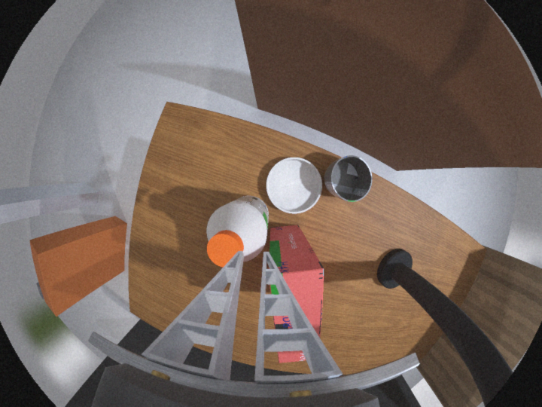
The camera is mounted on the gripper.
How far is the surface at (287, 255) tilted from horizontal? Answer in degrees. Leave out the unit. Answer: 90
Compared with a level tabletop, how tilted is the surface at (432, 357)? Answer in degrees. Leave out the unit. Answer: 90
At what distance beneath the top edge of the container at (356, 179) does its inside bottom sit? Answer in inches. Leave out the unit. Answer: 1.7
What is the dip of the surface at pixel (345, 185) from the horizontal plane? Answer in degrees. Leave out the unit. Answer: 0
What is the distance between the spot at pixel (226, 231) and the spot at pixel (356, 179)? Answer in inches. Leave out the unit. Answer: 9.9
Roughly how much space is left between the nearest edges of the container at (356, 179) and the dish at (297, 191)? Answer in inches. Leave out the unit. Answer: 0.3
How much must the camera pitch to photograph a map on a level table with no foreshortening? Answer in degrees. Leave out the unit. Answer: 7
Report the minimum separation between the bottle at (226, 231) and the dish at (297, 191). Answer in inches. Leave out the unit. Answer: 0.5
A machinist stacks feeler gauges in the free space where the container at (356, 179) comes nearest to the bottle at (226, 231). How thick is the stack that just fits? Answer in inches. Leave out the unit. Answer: 4.1
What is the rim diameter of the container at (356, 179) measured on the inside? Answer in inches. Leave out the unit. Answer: 2.6
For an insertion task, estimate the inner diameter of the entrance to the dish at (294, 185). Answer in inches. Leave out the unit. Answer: 3.4
